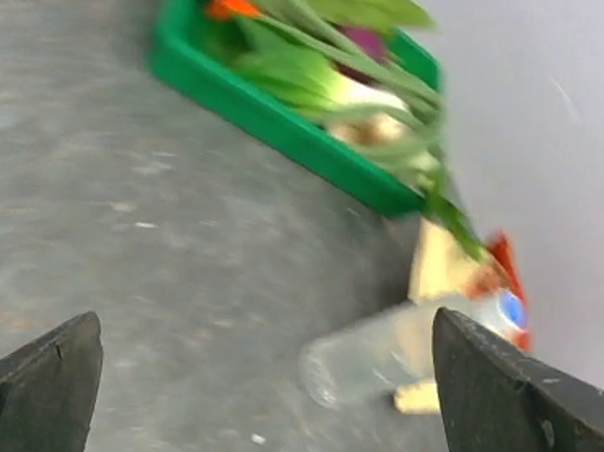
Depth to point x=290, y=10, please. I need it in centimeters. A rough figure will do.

about 69 centimeters

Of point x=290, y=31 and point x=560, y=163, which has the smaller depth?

point x=290, y=31

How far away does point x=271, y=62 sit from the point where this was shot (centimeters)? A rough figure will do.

about 60 centimeters

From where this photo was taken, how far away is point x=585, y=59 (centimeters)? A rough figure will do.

about 80 centimeters

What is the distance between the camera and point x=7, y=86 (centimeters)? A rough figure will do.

about 50 centimeters

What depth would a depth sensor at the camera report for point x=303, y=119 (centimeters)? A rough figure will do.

about 62 centimeters

